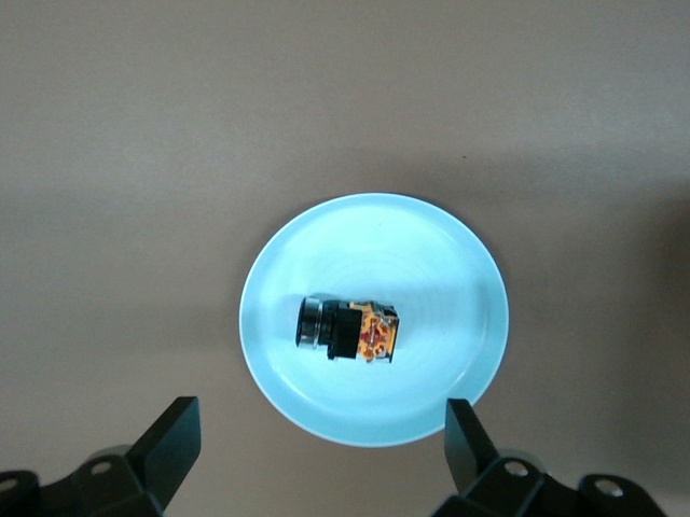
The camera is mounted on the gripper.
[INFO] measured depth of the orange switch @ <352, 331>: 276 millimetres
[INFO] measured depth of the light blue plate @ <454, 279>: 295 millimetres
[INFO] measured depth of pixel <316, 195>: 290 millimetres
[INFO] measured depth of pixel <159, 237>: 297 millimetres
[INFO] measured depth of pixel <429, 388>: 311 millimetres
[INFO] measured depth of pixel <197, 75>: 273 millimetres
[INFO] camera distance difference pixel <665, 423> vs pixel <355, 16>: 60 millimetres
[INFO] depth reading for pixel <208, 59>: 271 millimetres
